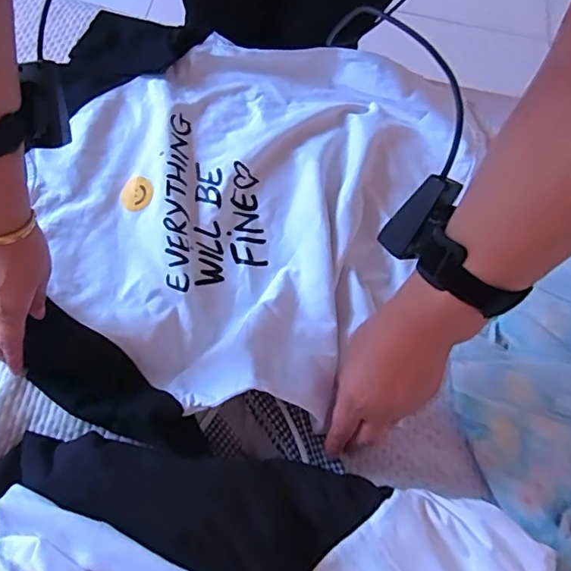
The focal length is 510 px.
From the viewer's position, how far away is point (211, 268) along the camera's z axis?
56.1 centimetres

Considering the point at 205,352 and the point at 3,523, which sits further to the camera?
the point at 205,352

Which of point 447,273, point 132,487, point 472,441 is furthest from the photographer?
point 472,441

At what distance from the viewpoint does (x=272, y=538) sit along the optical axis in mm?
426

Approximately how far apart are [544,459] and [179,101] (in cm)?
51.4

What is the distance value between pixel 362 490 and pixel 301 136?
1.211 feet

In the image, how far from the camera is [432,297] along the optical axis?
0.399 m

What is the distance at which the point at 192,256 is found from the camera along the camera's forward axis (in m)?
0.553

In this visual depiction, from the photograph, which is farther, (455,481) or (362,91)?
(362,91)

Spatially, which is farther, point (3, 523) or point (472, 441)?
point (472, 441)

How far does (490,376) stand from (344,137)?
0.960 ft

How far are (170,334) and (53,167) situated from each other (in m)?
0.237

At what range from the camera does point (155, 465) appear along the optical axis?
0.442 m

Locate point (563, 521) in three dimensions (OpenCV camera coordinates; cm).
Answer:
(23.6, 20.2, 56.3)

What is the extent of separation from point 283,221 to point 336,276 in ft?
0.280

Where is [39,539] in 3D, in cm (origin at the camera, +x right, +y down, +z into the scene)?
(-19.3, 19.4, 39.7)

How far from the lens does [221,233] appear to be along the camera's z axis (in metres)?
0.569

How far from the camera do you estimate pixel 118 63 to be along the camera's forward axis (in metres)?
0.577

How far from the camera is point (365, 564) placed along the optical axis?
18.10 inches

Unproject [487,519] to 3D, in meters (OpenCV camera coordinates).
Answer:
(0.147, 0.176, 0.477)

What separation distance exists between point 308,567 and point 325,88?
1.691ft

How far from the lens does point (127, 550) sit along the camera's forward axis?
1.308 feet

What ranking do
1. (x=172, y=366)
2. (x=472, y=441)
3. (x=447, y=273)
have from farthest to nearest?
(x=472, y=441) → (x=172, y=366) → (x=447, y=273)
